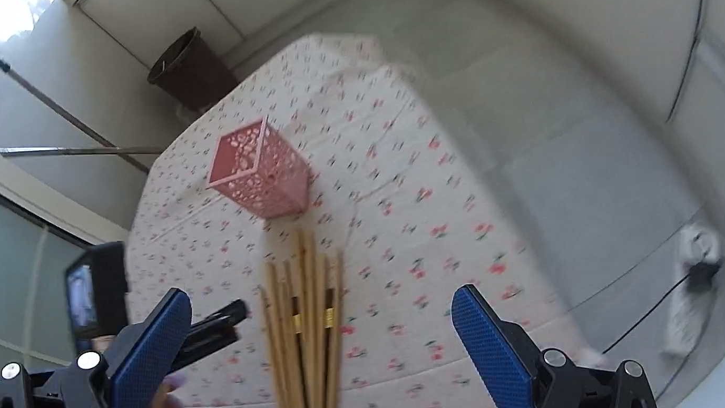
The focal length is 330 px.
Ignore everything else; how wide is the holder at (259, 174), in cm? ~12.9 cm
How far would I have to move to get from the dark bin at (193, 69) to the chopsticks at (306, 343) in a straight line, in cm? ~97.7 cm
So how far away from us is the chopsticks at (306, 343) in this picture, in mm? ~309 mm
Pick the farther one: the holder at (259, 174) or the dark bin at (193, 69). the dark bin
